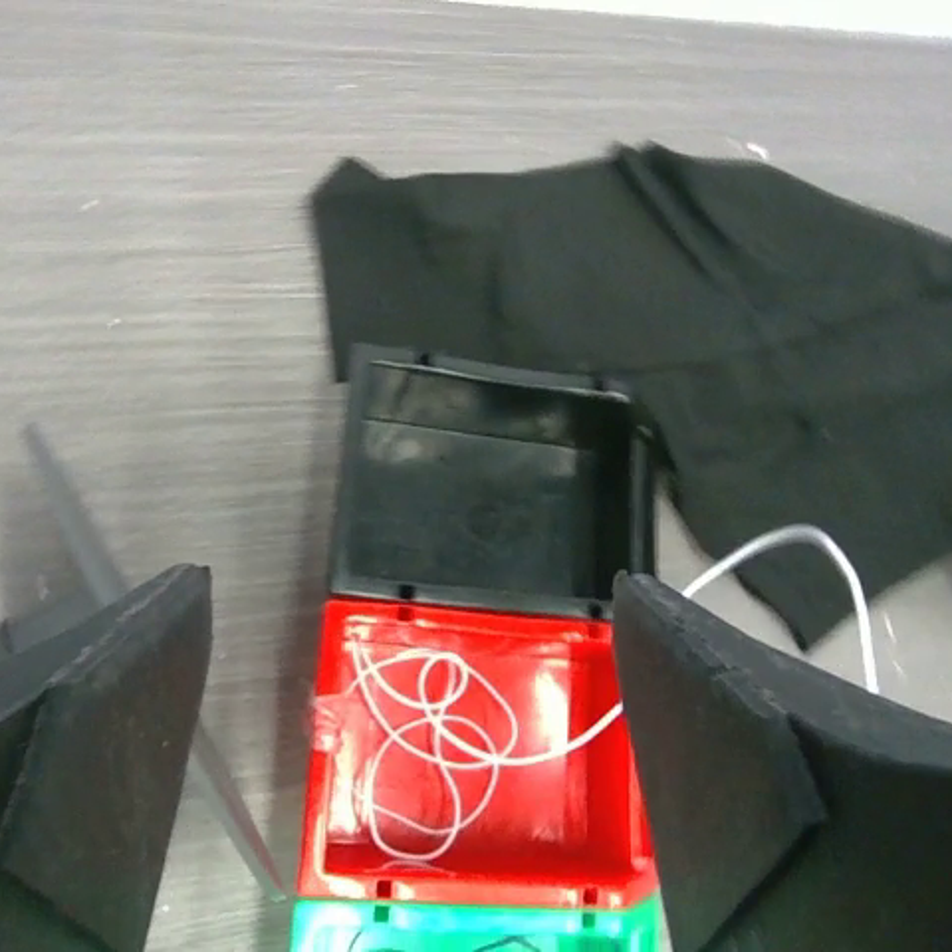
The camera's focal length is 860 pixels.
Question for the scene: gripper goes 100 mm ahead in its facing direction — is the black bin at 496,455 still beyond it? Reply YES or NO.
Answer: YES
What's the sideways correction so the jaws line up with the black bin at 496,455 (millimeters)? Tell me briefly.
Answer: Measured left/right from the fingertips, the black bin at 496,455 sits 44 mm right.
